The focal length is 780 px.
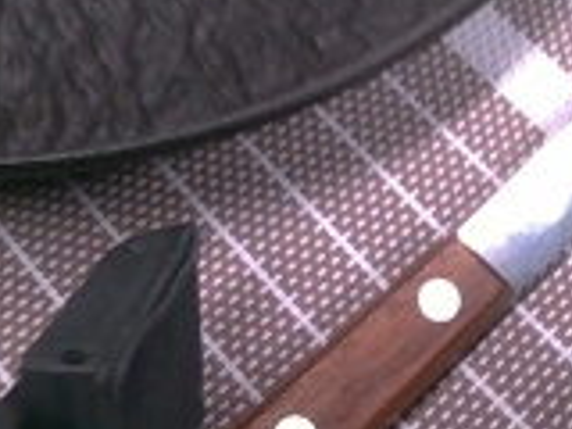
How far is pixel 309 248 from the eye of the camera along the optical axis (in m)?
0.122

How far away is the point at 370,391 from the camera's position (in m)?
0.109

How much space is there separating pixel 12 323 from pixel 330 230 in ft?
0.166

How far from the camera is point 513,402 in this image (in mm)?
113

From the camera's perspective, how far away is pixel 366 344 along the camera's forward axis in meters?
0.111

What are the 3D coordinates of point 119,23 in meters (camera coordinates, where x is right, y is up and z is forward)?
(-0.025, 0.029, 0.119)

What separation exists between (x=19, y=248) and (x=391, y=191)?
0.059m

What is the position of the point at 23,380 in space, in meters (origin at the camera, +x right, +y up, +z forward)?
(-0.022, -0.014, 0.068)

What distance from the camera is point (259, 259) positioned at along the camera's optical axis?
0.122m

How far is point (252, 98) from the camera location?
0.106 meters

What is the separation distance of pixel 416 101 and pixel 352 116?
0.011 metres

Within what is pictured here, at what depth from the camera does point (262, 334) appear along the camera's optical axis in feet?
0.388

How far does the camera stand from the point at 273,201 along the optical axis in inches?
4.92

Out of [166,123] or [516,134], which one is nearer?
[166,123]

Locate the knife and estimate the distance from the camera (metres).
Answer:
[434,319], 0.112 metres

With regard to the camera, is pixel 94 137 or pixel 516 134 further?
pixel 516 134
